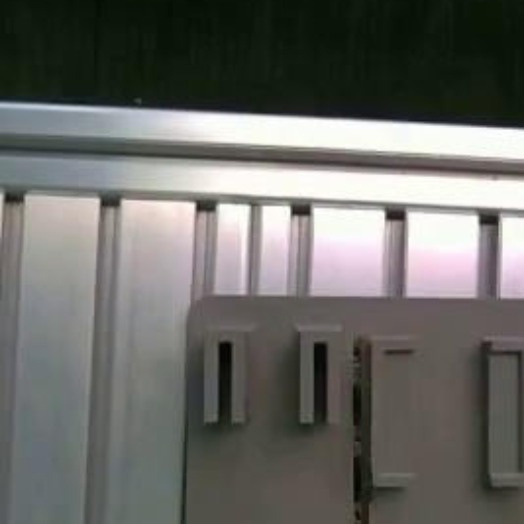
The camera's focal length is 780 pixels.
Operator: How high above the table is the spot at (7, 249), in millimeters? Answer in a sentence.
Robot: Its height is 0 mm.
